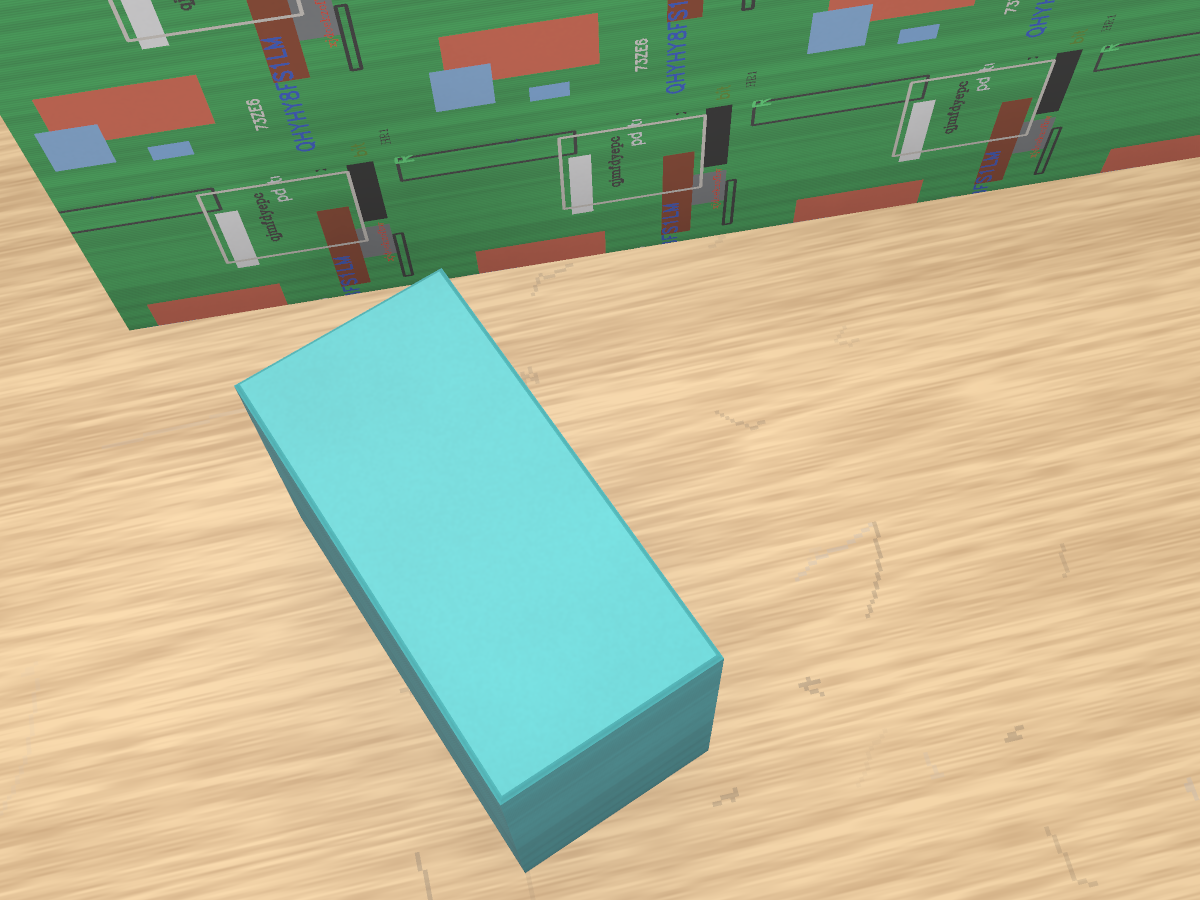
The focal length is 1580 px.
How much farther into the scene does point column 989, row 190 lie than the box at column 488, row 566? Round it.
Answer:
9 centimeters.
In this picture, how far from the camera is point column 876, row 143? Round it.
Answer:
29 centimeters.
From the box at column 488, row 566, how far is point column 989, row 190? Round it.
Answer:
14 centimeters.
In this picture, how far from the camera is point column 632, row 814? Round it.
Answer:
26 centimeters.
I want to know how far point column 768, row 522 is from point column 82, row 671. Round it.
Answer:
12 centimeters.
Tell me the distance from the viewpoint to point column 82, row 671. Round it.
Answer:
27 centimeters.
Looking at this photo, what's the depth of point column 853, row 889? Round it.
Answer:
26 centimeters.
